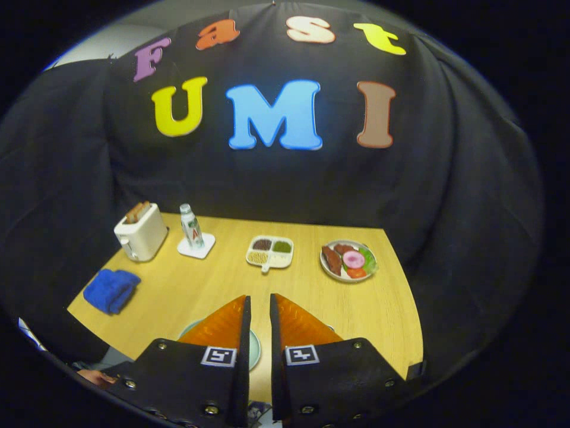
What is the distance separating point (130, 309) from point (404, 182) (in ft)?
3.512

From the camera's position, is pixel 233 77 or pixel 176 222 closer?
pixel 233 77

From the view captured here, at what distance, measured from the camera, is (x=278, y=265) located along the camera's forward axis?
0.611 m

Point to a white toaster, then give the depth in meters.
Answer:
(141,233), 0.542 meters

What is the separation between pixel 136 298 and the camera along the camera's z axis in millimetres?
425

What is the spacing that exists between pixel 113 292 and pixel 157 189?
2.288 ft

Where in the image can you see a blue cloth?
[111, 289]

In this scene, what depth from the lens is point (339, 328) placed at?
40.9cm

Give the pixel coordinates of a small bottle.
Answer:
(192,225)

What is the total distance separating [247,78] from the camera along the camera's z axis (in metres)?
0.519

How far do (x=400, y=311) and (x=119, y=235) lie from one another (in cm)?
97.3

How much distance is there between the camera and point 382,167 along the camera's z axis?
2.095ft

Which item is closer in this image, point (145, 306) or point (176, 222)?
point (145, 306)

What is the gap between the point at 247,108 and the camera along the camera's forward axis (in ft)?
1.937

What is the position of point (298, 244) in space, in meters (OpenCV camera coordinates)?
(0.053, 0.132, 0.730)

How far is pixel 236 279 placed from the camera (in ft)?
1.840

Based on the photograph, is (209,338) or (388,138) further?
(388,138)

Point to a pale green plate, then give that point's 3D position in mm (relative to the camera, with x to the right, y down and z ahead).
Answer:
[256, 352], at (-51, 356, 329)

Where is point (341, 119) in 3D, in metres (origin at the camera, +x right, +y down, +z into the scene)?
(0.200, -0.365, 0.568)

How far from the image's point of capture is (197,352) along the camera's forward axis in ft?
0.181

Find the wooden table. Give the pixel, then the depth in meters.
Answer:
[205, 285], 0.524 meters

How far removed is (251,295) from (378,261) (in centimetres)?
46.9
